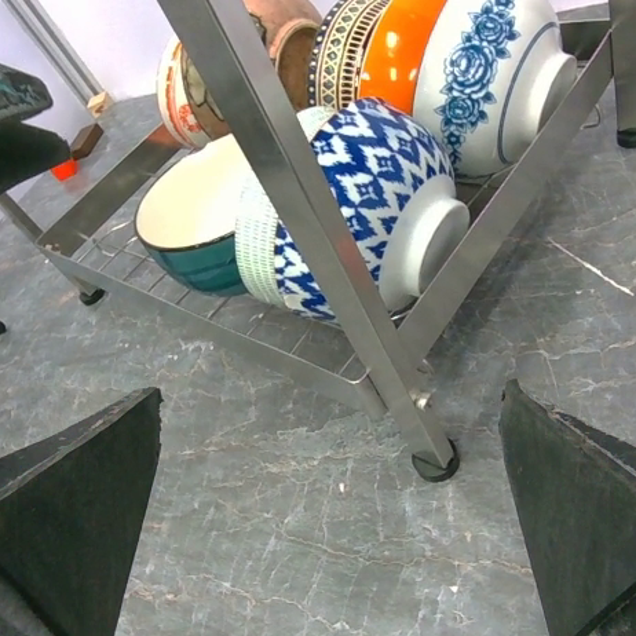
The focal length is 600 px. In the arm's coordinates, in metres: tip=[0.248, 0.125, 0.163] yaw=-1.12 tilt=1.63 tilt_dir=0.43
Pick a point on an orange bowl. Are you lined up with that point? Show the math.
Orange bowl: at (397, 44)
Going straight down, the gripper lands at: (473, 598)
Error right in the image: about 0.029 m (measured in the arm's xy plane; from this camera angle, the point appears left of the landing spot)
Error up in the image: about 0.234 m
Image right, in the arm's axes = (cos(yaw), sin(yaw)) = (cos(-1.12), sin(-1.12)) = (0.436, -0.900)
Image up, in the arm's axes = (-sin(yaw), cos(yaw)) = (0.900, 0.436)
Move = error right * image right + error up * image up = 0.029 * (0.436, -0.900) + 0.234 * (0.900, 0.436) = (0.223, 0.076) m
Goal = tip + move = (0.248, 0.125) + (0.223, 0.076) = (0.471, 0.201) m
Distance to move = sqrt(0.223^2 + 0.076^2) = 0.236 m
Lined up (within 0.02 m)? 0.236 >= 0.02, so no
